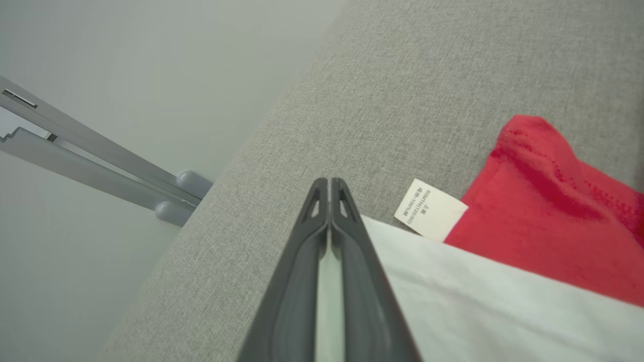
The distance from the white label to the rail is 49.2 cm.
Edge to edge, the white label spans 3.1 cm.
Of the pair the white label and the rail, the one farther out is the rail.
